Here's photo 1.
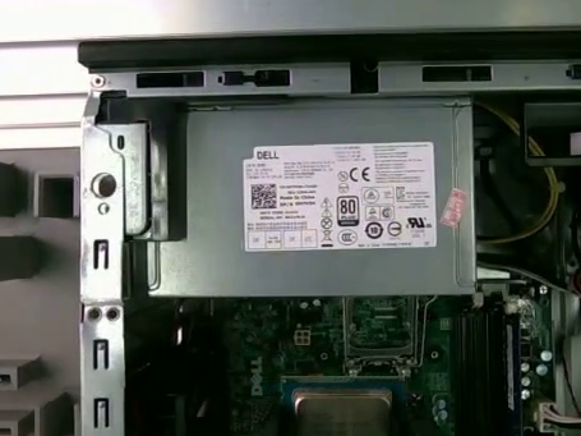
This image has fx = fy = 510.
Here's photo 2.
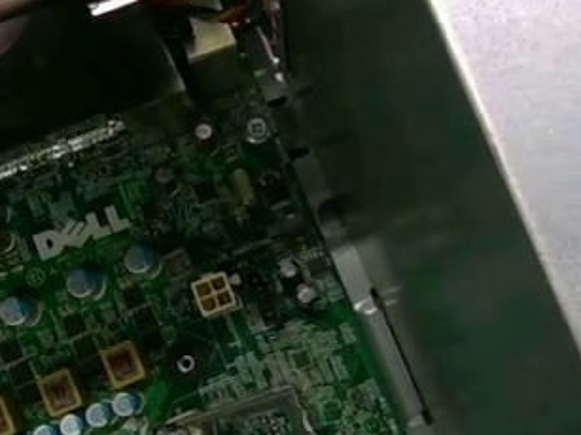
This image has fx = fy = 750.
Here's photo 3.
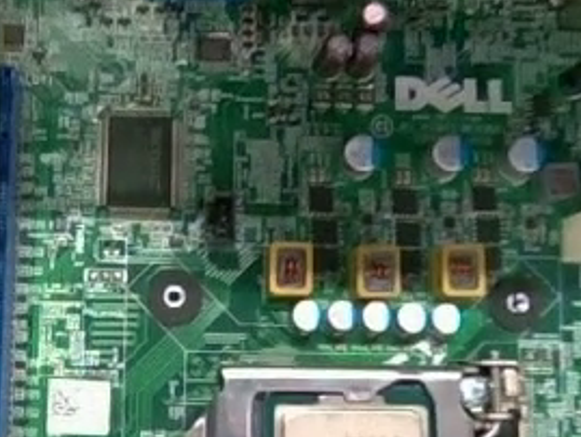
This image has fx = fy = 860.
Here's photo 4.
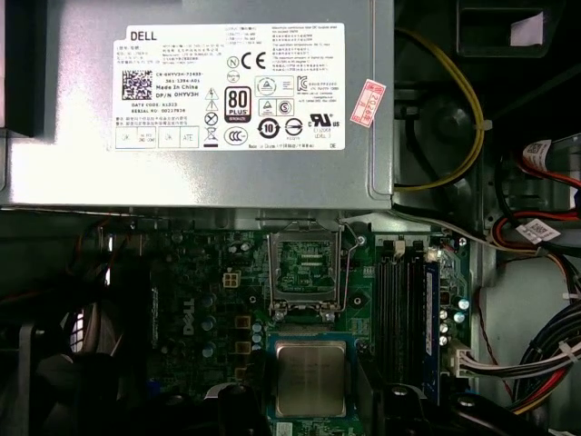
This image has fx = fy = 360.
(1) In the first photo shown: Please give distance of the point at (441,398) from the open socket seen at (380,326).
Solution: approximately 6.3cm
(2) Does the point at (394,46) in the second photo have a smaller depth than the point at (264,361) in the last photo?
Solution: yep
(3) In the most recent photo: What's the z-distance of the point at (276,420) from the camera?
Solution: approximately 15.2cm
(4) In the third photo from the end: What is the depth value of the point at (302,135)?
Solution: approximately 23.5cm
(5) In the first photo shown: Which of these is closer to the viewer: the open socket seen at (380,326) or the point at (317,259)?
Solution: the point at (317,259)
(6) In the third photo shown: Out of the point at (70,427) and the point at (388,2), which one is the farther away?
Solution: the point at (388,2)
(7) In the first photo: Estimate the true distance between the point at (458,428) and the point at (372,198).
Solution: approximately 21.3cm
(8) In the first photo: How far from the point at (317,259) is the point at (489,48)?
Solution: approximately 10.5cm
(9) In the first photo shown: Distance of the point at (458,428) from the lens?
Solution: approximately 33.2cm
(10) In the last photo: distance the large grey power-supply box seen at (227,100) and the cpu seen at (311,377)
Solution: approximately 11.3cm
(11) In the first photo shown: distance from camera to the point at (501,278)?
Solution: approximately 33.9cm
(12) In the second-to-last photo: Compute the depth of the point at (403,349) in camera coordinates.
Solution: approximately 18.7cm
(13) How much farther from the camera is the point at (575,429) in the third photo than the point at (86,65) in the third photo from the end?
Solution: 3.1cm
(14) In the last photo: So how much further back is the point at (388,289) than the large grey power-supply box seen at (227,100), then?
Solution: approximately 13.4cm
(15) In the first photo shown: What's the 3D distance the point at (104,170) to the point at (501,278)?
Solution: approximately 26.6cm
